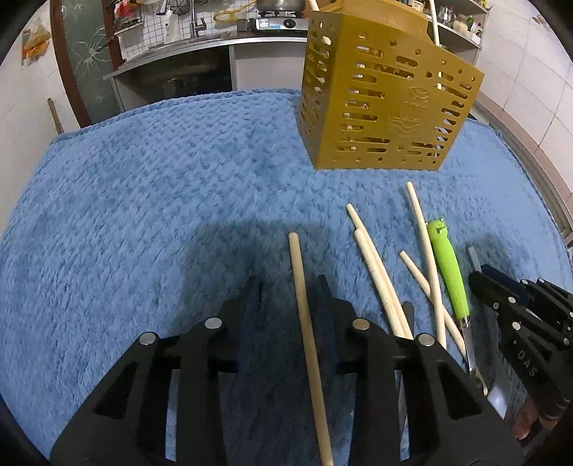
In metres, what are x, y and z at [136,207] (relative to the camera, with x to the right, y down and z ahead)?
(-0.122, -0.018, 0.151)

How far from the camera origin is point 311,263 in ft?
0.440

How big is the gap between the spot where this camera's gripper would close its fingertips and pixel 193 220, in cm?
7.8

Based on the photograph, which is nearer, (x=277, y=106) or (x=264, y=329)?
(x=264, y=329)

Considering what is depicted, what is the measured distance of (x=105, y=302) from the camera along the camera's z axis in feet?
0.350

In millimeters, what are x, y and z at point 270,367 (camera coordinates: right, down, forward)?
(-8, 72, 99)

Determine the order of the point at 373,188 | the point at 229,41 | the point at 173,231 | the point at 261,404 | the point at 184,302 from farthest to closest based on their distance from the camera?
the point at 229,41, the point at 373,188, the point at 173,231, the point at 184,302, the point at 261,404

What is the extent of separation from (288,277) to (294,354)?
0.045m

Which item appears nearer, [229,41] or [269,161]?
[269,161]

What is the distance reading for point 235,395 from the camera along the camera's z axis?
8.9 centimetres

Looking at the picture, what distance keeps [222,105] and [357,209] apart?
0.701 ft

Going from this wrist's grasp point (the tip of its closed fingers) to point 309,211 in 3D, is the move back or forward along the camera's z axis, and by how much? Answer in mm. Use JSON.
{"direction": "forward", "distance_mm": 25}

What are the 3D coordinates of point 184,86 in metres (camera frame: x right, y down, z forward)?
(-0.627, -0.874, 1.051)

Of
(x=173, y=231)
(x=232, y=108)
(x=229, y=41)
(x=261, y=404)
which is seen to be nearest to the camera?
(x=261, y=404)

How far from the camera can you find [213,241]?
13.9cm

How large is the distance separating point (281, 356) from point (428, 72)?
0.693 ft

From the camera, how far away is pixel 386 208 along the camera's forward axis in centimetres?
16.2

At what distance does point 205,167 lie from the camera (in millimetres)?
178

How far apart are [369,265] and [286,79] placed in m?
1.058

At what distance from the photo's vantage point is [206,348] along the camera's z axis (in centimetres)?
6.0

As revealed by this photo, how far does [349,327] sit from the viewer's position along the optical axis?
73 millimetres

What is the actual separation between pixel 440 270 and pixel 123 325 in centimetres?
22.2

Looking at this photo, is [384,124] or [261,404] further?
[384,124]

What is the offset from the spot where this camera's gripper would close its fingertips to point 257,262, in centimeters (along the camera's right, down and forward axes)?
(-1.7, -1.4, 0.2)

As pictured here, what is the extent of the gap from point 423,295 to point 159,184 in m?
0.221

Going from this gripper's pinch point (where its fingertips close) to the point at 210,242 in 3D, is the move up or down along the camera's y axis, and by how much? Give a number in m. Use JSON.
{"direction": "up", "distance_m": 0.026}

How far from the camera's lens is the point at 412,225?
15.4cm
